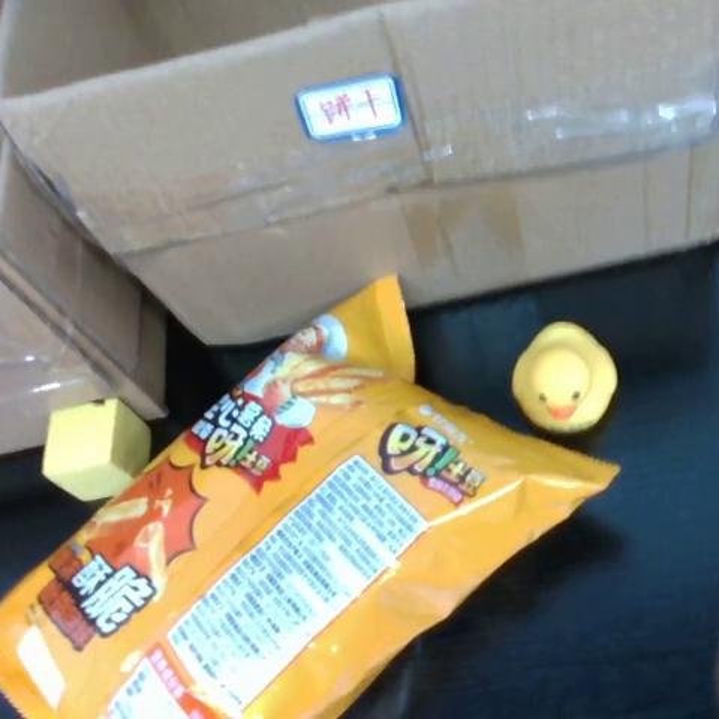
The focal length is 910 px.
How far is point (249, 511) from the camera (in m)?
0.363
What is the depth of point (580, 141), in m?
0.368
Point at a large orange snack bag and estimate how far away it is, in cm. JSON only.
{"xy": [333, 508], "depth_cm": 35.5}
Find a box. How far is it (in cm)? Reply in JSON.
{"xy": [213, 135], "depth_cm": 34.7}
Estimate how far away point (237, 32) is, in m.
0.518
